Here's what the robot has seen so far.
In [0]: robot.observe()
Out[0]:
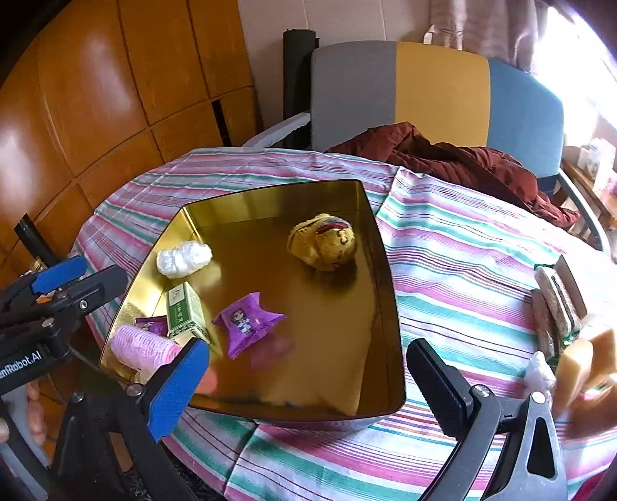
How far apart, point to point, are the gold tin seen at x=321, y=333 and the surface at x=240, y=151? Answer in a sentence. The gold tin seen at x=321, y=333 and the surface at x=240, y=151 are 57.6 cm apart.
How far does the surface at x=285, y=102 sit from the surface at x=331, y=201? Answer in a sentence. The segment joining the surface at x=331, y=201 and the surface at x=285, y=102 has a length of 97.1 cm.
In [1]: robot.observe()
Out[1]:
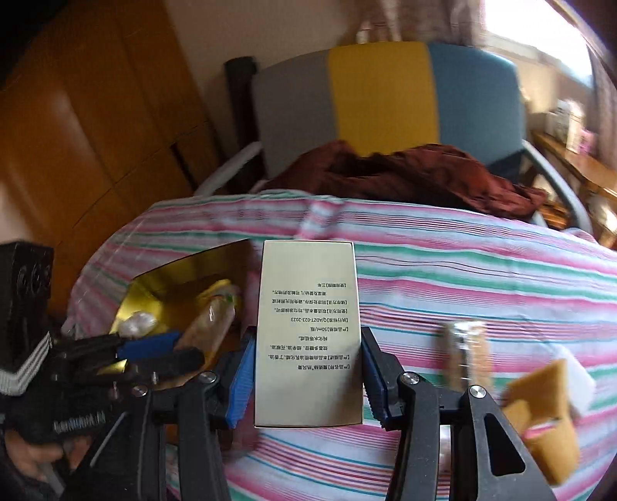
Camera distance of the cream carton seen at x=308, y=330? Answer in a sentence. Along the camera's viewing axis, the cream carton seen at x=308, y=330 is 11.5 cm out.
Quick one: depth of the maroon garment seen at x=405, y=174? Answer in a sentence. The range from the camera to the maroon garment seen at x=405, y=174 is 43.9 cm.
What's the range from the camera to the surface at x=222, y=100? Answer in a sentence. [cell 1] Seen from the camera, the surface at x=222, y=100 lies at a depth of 105.8 cm.
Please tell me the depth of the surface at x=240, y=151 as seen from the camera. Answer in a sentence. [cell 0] The range from the camera to the surface at x=240, y=151 is 58.5 cm.
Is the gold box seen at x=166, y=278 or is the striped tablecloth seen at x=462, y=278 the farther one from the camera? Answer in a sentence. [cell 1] Of the gold box seen at x=166, y=278 and the striped tablecloth seen at x=462, y=278, the more remote from the camera is the gold box.
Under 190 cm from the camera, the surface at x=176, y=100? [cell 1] Yes
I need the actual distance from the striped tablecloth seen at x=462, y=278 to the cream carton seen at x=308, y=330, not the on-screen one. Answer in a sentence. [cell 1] Measured in 3D, the distance from the striped tablecloth seen at x=462, y=278 to the cream carton seen at x=308, y=330 is 24.8 cm.
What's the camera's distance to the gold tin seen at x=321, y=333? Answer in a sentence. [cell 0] Along the camera's viewing axis, the gold tin seen at x=321, y=333 is 21.0 cm out.
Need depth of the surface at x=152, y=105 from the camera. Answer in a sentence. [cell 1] The estimated depth of the surface at x=152, y=105 from the camera is 78.0 cm.
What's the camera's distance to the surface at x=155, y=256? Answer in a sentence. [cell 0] The distance between the camera and the surface at x=155, y=256 comes out to 26.0 cm.
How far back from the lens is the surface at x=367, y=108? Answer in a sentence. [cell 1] The z-distance from the camera to the surface at x=367, y=108 is 68.3 cm.
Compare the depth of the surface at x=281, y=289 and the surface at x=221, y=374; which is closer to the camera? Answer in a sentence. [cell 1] When the surface at x=281, y=289 and the surface at x=221, y=374 are compared by distance to the camera, the closer is the surface at x=221, y=374.
